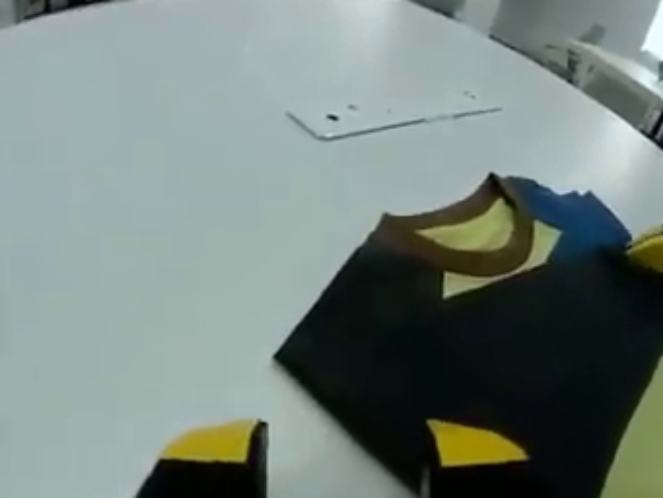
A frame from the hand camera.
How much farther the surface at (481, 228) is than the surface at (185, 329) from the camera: ninety-two millimetres.
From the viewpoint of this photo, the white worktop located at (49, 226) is two hundred three millimetres away.
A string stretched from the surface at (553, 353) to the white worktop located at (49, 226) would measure three hundred two millimetres.
